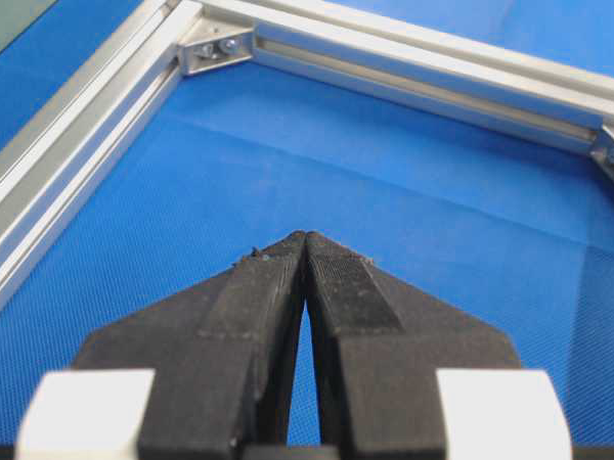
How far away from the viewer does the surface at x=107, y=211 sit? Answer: 28.1 cm.
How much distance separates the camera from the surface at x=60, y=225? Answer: 26.9 cm.
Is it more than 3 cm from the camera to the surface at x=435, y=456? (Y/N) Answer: Y.
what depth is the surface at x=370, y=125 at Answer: 32.5 cm.
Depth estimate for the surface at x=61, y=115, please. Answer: 27.9 cm.
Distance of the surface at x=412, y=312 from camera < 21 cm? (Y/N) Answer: Y.
